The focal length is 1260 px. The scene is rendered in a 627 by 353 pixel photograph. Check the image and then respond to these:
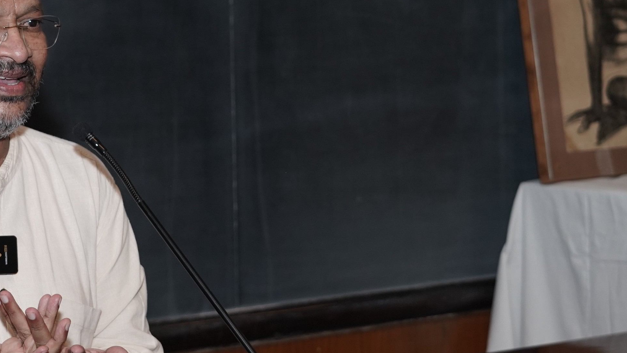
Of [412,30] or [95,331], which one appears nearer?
[95,331]

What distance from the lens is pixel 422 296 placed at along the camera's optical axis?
4628 millimetres

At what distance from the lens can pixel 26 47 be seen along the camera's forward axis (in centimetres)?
192

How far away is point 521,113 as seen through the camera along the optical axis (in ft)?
15.9

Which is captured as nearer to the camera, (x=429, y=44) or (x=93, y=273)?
(x=93, y=273)

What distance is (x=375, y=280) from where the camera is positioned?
4514 millimetres

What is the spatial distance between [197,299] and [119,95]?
70 centimetres

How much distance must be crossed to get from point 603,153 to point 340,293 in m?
1.07

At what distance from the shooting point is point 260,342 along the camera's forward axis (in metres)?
4.19

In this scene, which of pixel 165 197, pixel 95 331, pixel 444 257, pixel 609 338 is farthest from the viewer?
pixel 444 257

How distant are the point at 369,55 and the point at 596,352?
71.3 inches

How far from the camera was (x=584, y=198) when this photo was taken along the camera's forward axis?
4400 millimetres

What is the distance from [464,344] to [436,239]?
440mm

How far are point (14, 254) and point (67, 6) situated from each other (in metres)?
1.90

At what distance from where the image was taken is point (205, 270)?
405 cm

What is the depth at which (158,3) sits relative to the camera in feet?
12.8

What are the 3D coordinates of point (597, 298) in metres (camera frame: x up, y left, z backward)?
(-0.42, -0.96, -4.37)

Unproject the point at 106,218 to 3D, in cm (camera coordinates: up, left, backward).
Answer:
(-7, 35, -212)

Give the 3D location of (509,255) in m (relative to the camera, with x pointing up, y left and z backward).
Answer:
(-0.28, -0.70, -4.58)

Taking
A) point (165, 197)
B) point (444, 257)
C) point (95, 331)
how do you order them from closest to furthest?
point (95, 331) < point (165, 197) < point (444, 257)

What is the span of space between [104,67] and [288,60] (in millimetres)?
698

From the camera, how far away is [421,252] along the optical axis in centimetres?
464
